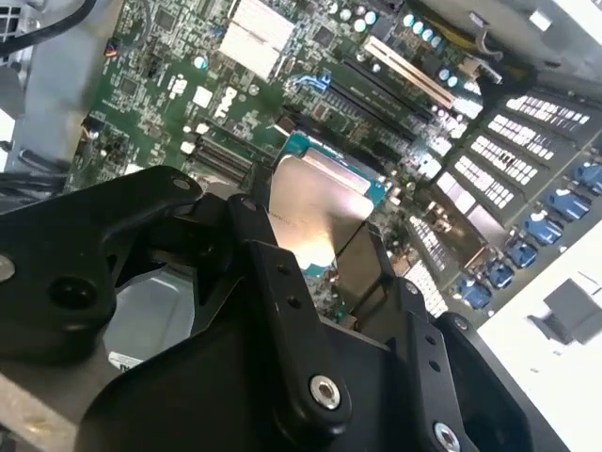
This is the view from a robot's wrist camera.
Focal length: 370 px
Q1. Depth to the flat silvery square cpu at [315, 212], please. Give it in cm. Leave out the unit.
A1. 14

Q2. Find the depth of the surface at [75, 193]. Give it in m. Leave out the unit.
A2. 0.08

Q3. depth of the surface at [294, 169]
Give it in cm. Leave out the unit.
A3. 14

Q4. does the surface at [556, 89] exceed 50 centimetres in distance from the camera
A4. no

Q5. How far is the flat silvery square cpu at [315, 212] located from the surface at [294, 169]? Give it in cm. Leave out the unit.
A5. 2

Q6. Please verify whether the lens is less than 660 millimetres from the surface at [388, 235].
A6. yes

